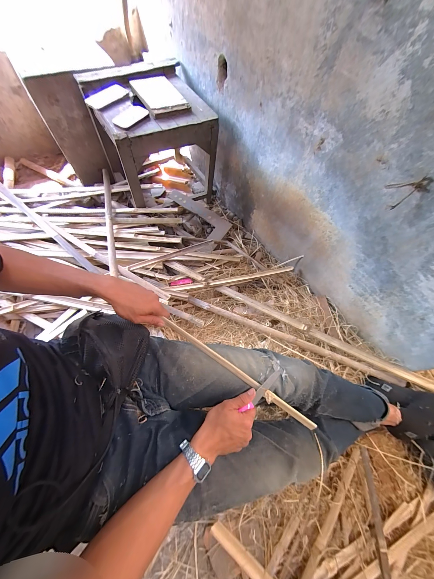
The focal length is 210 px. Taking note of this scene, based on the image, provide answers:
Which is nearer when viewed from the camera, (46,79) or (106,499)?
(106,499)

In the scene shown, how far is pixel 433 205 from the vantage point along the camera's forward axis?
472mm

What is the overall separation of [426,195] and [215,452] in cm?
71.8

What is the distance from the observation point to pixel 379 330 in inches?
29.50

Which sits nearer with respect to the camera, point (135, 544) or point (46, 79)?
point (135, 544)

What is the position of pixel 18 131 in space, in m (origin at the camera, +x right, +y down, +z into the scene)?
(-1.153, -0.917, 1.191)

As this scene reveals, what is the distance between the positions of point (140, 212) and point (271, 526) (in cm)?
127.0

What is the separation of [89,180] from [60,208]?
25.5 cm

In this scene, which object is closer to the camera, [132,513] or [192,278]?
[132,513]

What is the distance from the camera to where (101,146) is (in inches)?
42.58

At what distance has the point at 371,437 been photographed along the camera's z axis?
0.687 m

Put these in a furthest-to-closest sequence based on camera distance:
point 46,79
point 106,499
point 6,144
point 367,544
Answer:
point 6,144 > point 46,79 > point 367,544 > point 106,499

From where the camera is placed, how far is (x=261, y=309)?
859mm

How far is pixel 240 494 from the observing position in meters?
0.405

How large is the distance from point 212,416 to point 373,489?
0.603 metres

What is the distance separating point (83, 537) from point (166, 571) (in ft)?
1.362

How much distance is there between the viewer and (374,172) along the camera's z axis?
0.534 m

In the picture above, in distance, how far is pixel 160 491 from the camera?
0.337m

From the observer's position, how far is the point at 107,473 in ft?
1.115

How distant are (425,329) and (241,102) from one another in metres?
1.004

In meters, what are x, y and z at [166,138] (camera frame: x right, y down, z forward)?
(-0.201, -0.597, 0.813)

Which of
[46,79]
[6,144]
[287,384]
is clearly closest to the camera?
[287,384]

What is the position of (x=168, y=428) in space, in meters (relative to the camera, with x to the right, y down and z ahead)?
(-0.097, 0.279, 0.412)
